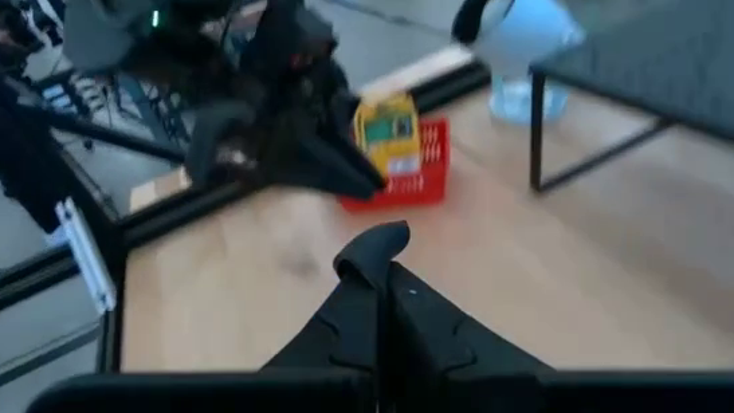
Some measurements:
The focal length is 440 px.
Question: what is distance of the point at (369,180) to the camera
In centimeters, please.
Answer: The depth is 33.1 centimeters.

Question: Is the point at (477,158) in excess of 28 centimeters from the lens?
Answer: yes

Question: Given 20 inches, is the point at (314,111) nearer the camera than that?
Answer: yes

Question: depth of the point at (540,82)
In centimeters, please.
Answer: Around 41.2 centimeters.

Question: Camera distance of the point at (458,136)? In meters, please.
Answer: The camera is 0.635 meters from the point at (458,136).

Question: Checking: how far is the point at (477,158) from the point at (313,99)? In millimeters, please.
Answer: Somewhere around 303 millimeters.

